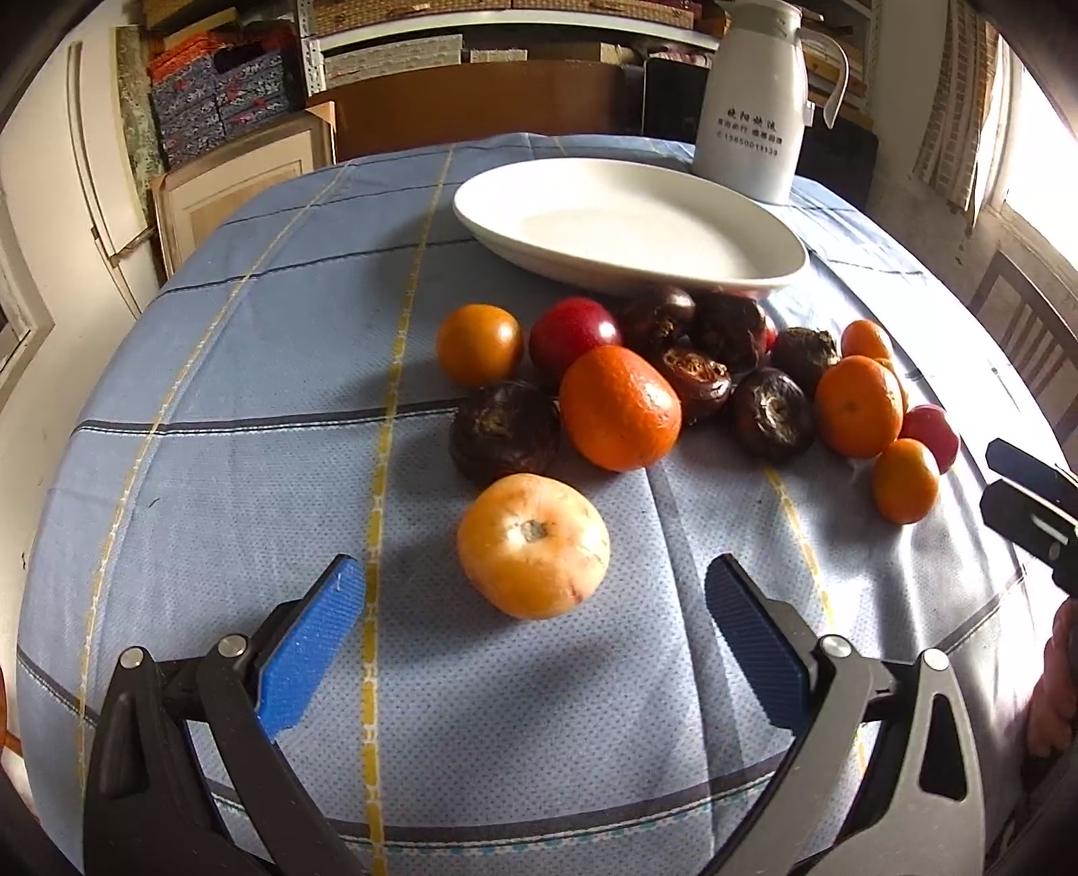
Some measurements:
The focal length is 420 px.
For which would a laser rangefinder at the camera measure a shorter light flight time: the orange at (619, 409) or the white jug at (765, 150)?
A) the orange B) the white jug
A)
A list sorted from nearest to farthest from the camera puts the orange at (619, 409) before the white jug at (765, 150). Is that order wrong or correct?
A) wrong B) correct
B)
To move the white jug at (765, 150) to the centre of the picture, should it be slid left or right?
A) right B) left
B)
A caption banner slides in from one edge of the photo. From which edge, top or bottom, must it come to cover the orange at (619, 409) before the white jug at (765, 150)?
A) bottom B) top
A)
